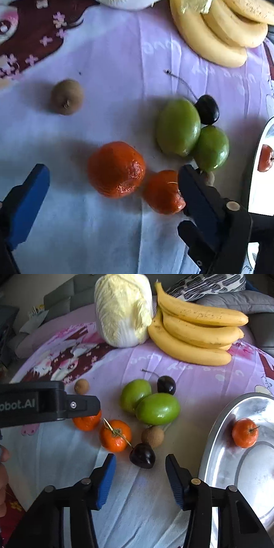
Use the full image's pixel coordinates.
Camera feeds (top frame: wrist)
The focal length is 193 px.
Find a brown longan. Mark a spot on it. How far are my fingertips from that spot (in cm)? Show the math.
Where the fingertips would meet: pixel (112, 165), depth ≈ 13.1 cm
Brown longan: pixel (67, 96), depth ≈ 13.4 cm
Ahead = object depth − fingertip depth = 13.4 − 13.1 = 0.3 cm
Right of the fingertips ≈ -3.2 cm
Down from the fingertips ≈ -4.8 cm
Total distance = √(ahead² + right² + down²) = √(0.3² + (-3.2)² + (-4.8)²) = 5.8 cm
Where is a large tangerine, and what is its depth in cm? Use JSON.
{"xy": [116, 169], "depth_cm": 11.9}
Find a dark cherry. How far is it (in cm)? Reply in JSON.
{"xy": [207, 109], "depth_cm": 17.3}
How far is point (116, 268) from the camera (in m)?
0.124
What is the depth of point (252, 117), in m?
0.218
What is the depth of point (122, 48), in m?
0.181
